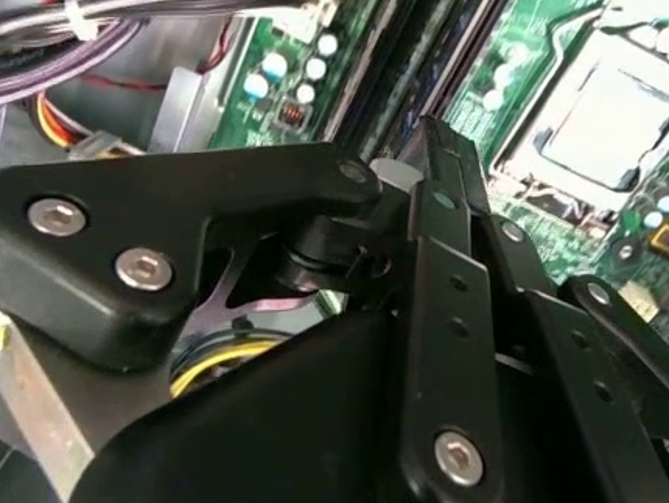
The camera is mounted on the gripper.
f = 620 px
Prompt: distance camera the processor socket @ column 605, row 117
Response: 20.2 cm.

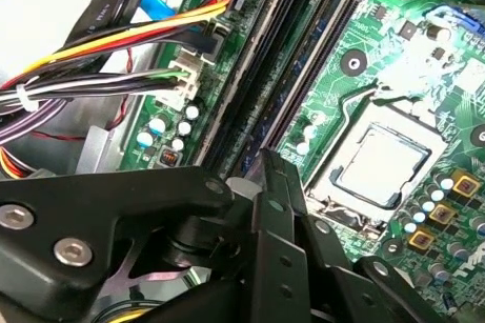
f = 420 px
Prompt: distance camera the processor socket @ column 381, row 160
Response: 20.5 cm.

